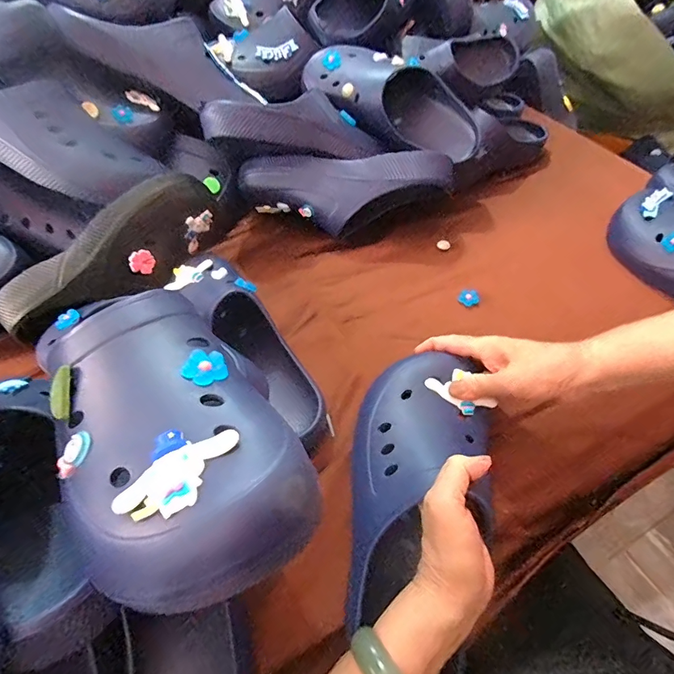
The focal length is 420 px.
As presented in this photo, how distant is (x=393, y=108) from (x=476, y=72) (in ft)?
0.658

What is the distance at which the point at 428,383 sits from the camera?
389mm

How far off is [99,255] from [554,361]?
46.7cm

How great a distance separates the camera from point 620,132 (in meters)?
1.124

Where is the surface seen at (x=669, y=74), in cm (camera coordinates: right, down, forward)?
(72.2, -57.1, 92.0)

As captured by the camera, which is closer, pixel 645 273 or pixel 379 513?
pixel 379 513

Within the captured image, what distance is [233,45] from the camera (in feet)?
2.145

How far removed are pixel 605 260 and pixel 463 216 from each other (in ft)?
0.738

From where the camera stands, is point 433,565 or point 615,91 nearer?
point 433,565

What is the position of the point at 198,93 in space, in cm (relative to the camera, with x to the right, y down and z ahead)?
(-19.0, -33.4, 58.2)

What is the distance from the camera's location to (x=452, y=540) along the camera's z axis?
274 millimetres

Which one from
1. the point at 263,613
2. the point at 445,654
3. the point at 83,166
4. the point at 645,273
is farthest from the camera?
the point at 645,273

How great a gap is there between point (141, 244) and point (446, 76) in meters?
0.501

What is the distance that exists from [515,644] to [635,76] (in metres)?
1.174

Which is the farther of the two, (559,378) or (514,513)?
(514,513)

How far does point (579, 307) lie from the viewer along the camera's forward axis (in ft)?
2.067

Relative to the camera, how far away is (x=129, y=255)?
0.482m

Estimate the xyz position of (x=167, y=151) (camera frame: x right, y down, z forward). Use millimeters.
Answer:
(-242, -264, 602)

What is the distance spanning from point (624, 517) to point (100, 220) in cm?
116.0

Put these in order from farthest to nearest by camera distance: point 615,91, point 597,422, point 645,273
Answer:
point 615,91 → point 645,273 → point 597,422

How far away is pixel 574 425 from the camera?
425mm

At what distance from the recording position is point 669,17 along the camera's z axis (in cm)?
105.4

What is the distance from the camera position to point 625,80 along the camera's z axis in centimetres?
99.5
